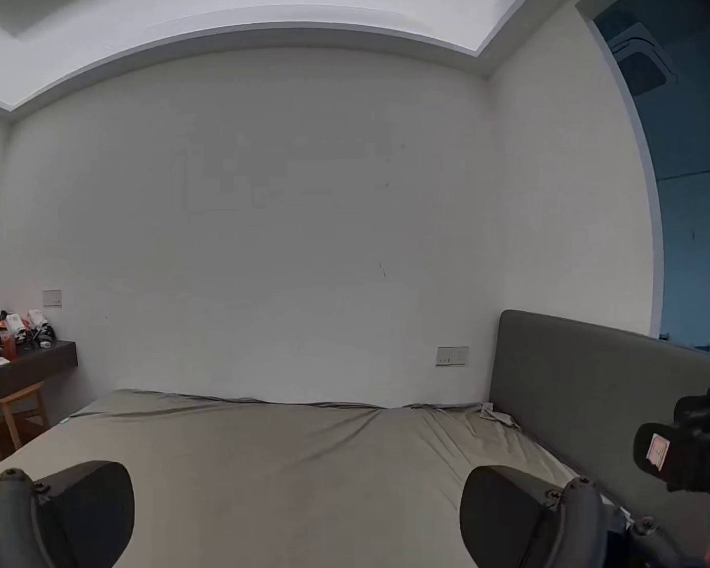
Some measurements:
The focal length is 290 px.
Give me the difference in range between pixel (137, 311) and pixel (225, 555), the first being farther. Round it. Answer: 76cm
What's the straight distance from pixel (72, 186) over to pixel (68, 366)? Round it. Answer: 101cm
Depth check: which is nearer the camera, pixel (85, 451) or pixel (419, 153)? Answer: pixel (85, 451)
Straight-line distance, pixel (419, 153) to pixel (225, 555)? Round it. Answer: 166cm
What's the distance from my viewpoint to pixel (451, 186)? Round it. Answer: 139cm
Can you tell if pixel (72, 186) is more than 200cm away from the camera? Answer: no
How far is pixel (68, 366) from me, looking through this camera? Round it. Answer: 99cm
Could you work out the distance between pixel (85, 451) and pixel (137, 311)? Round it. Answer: 74cm
